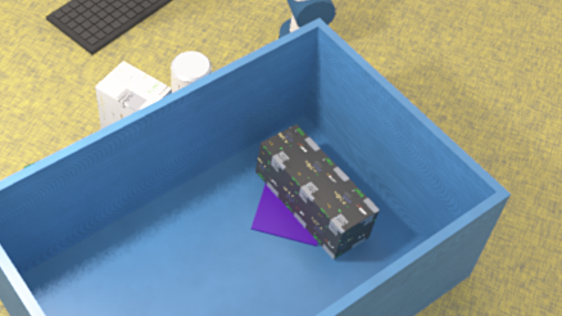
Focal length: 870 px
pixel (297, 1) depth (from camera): 1.50 m.
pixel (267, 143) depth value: 1.37 m.
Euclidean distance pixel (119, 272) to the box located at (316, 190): 0.32 m.
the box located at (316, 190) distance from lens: 1.33 m.
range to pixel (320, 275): 1.33 m.
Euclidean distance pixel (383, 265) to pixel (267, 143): 0.26 m.
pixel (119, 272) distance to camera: 1.31 m.
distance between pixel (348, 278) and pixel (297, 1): 0.49 m.
